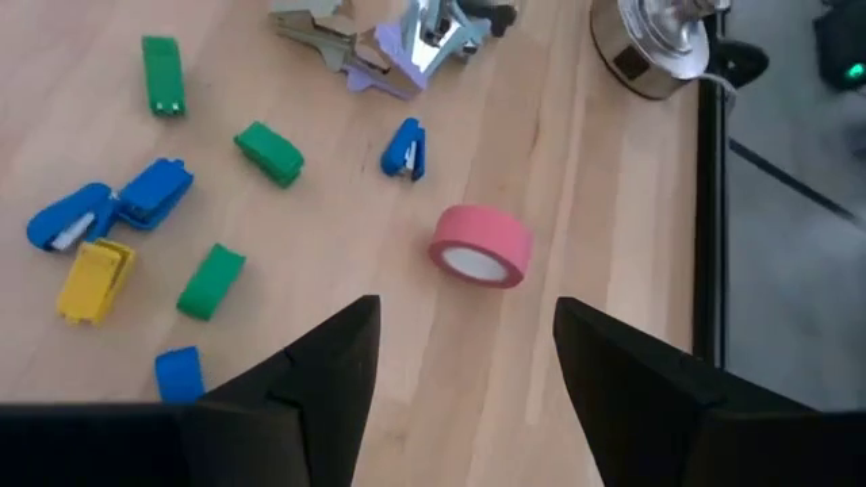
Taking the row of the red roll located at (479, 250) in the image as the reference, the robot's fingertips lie below it.
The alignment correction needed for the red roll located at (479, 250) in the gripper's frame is 1.6 cm right and 3.5 cm down.
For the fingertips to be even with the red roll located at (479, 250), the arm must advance 13.5 cm.
